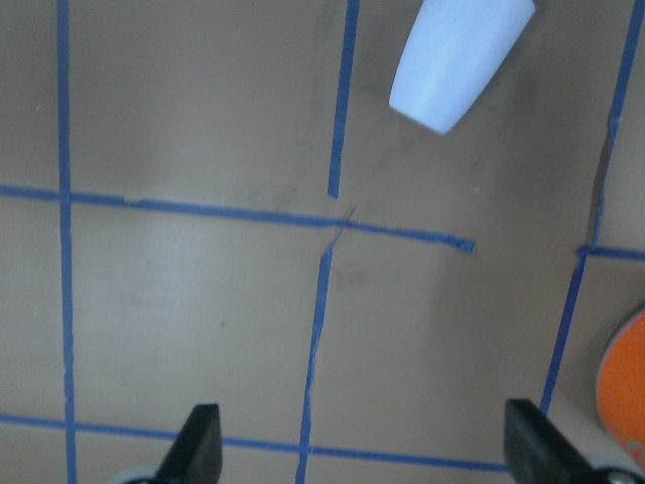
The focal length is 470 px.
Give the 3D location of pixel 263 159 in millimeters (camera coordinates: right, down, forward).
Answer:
(-54, -75, 421)

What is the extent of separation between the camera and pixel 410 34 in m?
0.397

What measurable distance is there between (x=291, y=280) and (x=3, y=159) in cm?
28.4

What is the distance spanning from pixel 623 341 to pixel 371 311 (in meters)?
0.233

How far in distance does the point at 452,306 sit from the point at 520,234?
3.63 inches

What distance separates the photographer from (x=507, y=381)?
1.539 feet

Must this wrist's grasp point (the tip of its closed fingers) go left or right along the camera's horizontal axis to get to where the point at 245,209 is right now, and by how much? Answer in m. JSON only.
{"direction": "left", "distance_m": 0.084}

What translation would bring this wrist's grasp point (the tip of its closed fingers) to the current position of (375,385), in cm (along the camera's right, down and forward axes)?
(4.0, 8.5, 31.0)

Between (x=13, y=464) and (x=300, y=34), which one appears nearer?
(x=300, y=34)

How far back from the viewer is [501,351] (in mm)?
462

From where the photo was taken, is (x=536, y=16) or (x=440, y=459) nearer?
(x=536, y=16)

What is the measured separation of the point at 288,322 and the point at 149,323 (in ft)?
0.446

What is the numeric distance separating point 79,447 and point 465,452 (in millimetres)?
405

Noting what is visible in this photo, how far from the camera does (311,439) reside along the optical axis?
1.591 ft

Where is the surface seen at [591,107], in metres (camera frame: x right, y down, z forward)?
(0.234, -0.120, 0.409)

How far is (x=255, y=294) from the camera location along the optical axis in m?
0.450

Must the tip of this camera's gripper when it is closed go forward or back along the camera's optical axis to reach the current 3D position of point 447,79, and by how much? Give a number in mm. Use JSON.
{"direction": "forward", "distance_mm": 187}

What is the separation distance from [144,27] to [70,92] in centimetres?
8.8

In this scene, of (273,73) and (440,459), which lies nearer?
(273,73)

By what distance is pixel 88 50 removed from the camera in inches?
15.80

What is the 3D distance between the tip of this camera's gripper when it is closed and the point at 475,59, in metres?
0.283

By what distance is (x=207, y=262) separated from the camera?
1.454ft

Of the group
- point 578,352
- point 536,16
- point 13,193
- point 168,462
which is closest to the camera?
point 168,462

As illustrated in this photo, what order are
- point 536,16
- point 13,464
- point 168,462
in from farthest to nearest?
1. point 13,464
2. point 536,16
3. point 168,462

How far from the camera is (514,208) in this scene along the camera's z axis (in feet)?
1.409

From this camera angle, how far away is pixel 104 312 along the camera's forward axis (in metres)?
0.455

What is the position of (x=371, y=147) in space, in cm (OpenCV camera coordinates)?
(4.2, -8.6, 41.8)
